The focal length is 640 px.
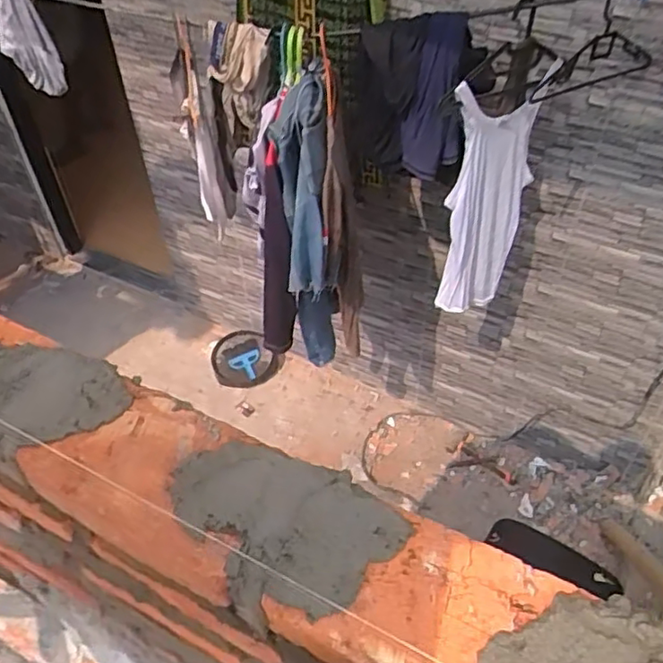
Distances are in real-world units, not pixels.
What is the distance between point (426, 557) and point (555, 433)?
1984 millimetres

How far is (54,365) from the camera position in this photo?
0.53 meters

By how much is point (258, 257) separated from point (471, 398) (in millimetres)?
962

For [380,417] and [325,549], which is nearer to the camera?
[325,549]

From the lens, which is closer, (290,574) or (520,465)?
(290,574)

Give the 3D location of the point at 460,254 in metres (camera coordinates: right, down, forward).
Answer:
(0.329, -0.196, 1.641)

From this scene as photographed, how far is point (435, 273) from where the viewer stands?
2.10m

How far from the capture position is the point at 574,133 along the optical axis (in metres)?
1.57

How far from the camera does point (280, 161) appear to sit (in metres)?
1.39

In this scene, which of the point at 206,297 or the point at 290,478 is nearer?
the point at 290,478

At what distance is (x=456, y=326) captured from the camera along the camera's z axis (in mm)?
2177

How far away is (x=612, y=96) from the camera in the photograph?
4.812 feet

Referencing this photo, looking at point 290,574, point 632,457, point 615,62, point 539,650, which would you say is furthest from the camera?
point 632,457

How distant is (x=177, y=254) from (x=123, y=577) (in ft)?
7.73

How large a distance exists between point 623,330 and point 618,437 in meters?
0.46

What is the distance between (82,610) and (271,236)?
0.98 meters

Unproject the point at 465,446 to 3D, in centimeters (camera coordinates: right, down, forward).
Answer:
(49.6, 42.6, 237.8)

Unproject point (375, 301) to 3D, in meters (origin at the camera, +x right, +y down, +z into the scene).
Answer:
(0.160, -0.108, 2.319)

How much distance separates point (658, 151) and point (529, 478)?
1.28 meters

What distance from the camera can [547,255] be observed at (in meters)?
1.83

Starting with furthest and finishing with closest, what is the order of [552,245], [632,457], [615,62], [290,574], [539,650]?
[632,457] → [552,245] → [615,62] → [290,574] → [539,650]

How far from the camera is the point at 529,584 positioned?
15.40 inches

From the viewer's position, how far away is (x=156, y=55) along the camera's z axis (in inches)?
80.15
